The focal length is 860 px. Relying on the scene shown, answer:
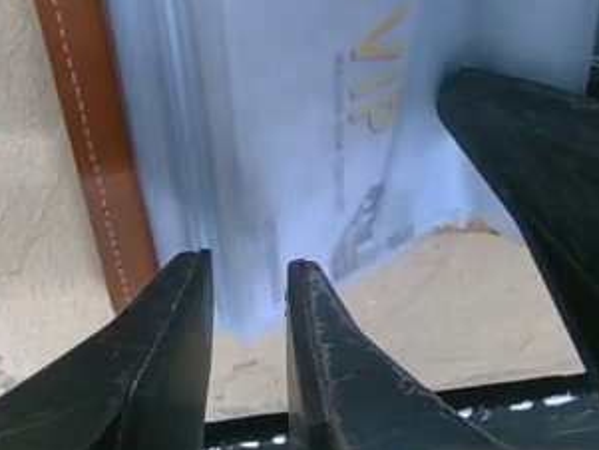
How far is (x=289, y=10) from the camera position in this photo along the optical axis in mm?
138

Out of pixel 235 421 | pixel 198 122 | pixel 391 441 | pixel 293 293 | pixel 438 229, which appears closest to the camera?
pixel 391 441

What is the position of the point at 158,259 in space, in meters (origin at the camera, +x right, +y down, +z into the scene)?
(-0.031, 0.007, 0.188)

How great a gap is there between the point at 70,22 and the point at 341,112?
0.051 metres

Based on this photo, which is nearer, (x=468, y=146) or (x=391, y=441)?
(x=391, y=441)

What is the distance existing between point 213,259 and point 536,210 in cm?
6.2

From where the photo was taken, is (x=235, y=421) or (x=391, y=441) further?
(x=235, y=421)

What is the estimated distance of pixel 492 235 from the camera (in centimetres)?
22.0

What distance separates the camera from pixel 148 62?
14.5cm

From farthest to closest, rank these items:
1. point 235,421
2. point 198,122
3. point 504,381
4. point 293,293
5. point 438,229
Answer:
point 504,381
point 235,421
point 438,229
point 198,122
point 293,293

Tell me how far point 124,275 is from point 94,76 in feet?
0.177

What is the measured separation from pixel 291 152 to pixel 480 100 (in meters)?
0.036

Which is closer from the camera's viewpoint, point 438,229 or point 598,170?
point 598,170

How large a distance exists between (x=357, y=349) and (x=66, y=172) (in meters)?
0.089

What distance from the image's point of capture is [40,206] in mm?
174

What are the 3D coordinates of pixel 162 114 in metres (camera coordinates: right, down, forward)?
(-0.025, -0.020, 0.151)

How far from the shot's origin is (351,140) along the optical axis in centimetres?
16.2

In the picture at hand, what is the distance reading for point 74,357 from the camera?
0.099 metres

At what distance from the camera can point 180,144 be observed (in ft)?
0.503

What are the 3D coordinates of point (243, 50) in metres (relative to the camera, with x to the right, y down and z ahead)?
(-0.009, -0.029, 0.138)

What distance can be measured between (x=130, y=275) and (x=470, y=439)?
0.125 metres

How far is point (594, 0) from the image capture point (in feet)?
0.458

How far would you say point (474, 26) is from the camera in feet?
0.516
